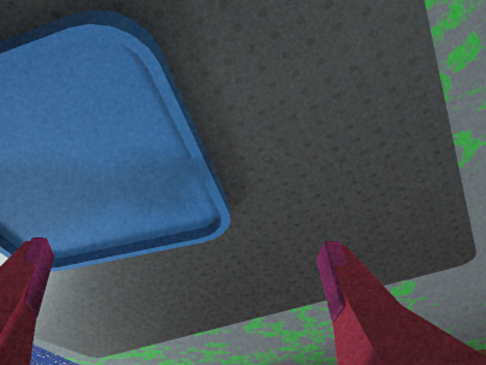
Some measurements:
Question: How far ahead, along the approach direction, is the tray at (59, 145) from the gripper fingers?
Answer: 0.067 m.

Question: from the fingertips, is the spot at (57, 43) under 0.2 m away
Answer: yes

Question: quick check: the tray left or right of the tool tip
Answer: Left, no doubt.

